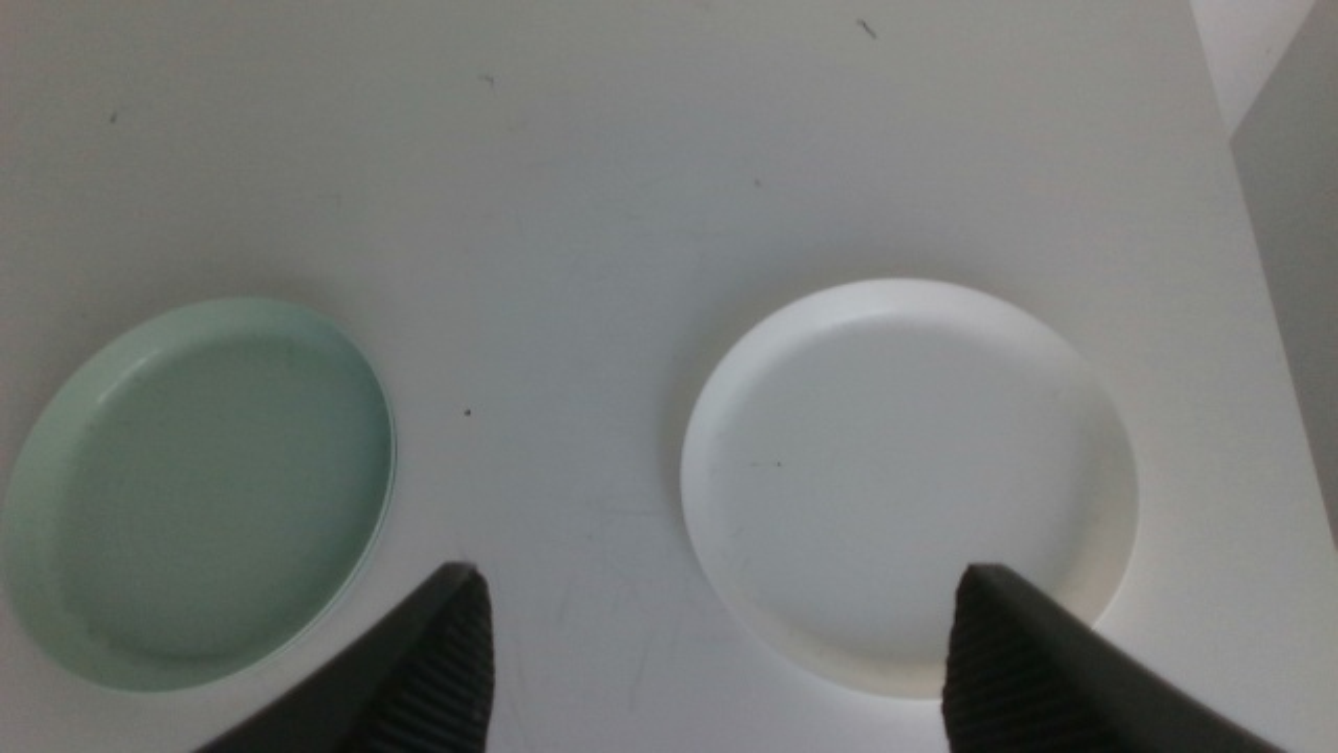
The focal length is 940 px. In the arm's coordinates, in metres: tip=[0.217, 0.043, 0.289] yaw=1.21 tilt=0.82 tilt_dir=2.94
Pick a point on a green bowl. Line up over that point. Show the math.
Green bowl: at (199, 492)
Spot straight below the gripper: below the picture
Error right in the picture ≈ -0.279 m
Error up in the picture ≈ 0.122 m
Picture right, in the arm's axes = (cos(yaw), sin(yaw)) = (cos(1.21), sin(1.21)) = (0.353, 0.936)
Picture up, in the arm's axes = (-sin(yaw), cos(yaw)) = (-0.936, 0.353)
Move = error right * picture right + error up * picture up = -0.279 * (0.353, 0.936) + 0.122 * (-0.936, 0.353) = (-0.213, -0.218) m
Goal = tip + move = (0.217, 0.043) + (-0.213, -0.218) = (0.004, -0.175) m
Distance to move = sqrt((-0.213)^2 + (-0.218)^2) = 0.305 m
Lined up already (within 0.02 m)? 0.305 >= 0.02, so no
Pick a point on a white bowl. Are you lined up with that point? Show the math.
White bowl: at (912, 482)
Spot straight below the gripper: below the picture
Error right in the picture ≈ 0.053 m
Error up in the picture ≈ 0.115 m
Picture right, in the arm's axes = (cos(yaw), sin(yaw)) = (cos(1.21), sin(1.21)) = (0.353, 0.936)
Picture up, in the arm's axes = (-sin(yaw), cos(yaw)) = (-0.936, 0.353)
Move = error right * picture right + error up * picture up = 0.053 * (0.353, 0.936) + 0.115 * (-0.936, 0.353) = (-0.089, 0.090) m
Goal = tip + move = (0.217, 0.043) + (-0.089, 0.090) = (0.128, 0.133) m
Distance to move = sqrt((-0.089)^2 + 0.090^2) = 0.127 m
Lined up (within 0.02 m)? 0.127 >= 0.02, so no
